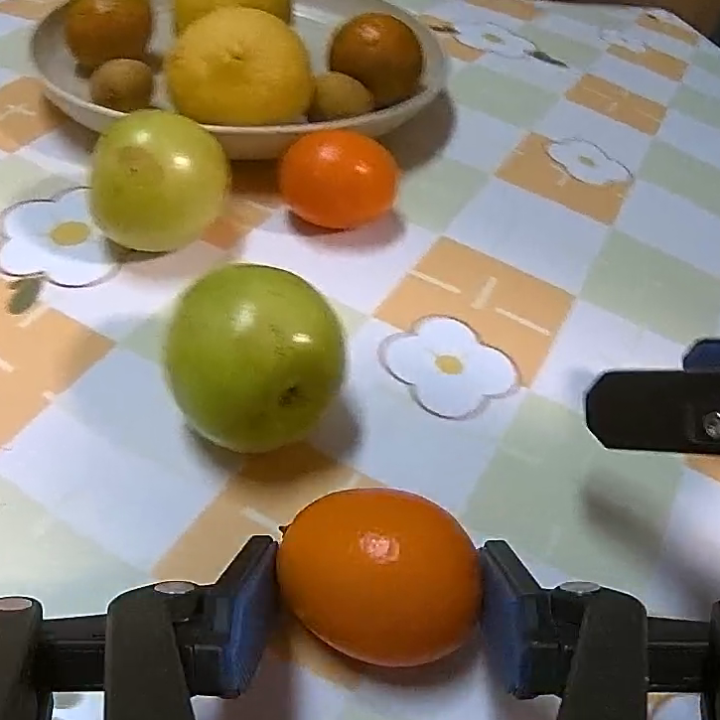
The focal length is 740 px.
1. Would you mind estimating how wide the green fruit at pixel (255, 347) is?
Approx. 44 mm
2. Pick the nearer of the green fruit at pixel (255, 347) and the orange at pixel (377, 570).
The orange
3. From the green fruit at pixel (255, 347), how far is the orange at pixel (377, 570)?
Approx. 60 mm
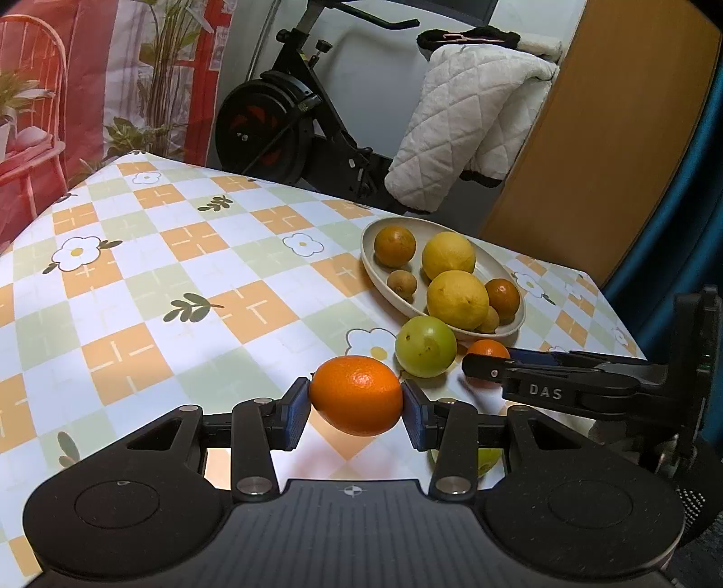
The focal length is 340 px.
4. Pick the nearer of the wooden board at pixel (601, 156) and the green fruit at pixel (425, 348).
The green fruit
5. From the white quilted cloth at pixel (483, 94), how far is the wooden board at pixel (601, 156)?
Approx. 302 mm
